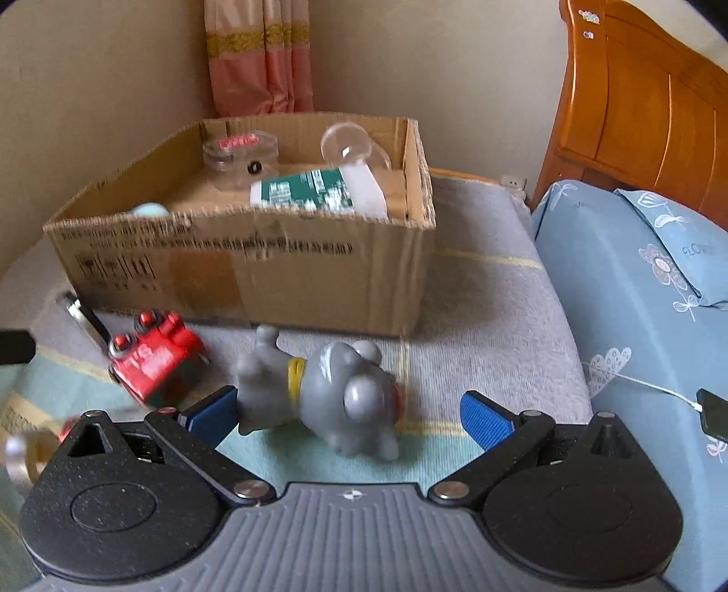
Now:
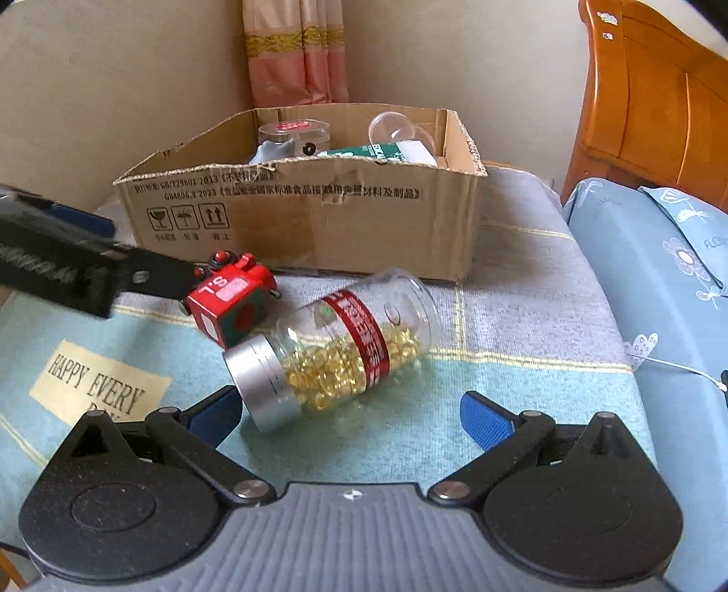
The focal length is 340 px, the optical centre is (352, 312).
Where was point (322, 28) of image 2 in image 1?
[286, 25]
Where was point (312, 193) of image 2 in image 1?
[233, 248]
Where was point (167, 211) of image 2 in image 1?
[94, 259]
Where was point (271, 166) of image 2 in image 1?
[187, 220]
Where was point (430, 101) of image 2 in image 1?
[398, 102]
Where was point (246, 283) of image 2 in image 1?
[171, 355]
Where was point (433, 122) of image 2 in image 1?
[393, 132]
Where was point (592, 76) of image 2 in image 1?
[569, 77]
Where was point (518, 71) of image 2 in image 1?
[492, 69]
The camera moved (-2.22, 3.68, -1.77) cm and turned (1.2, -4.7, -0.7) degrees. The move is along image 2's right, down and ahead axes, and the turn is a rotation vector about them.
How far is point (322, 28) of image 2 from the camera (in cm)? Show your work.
Same point in image 1: (286, 25)
Lens distortion: too large to triangulate
Depth by eye: about 57.0 cm
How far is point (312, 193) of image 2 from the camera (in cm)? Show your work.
Same point in image 1: (233, 248)
Lens distortion: too large to triangulate
Depth by eye: about 17.7 cm
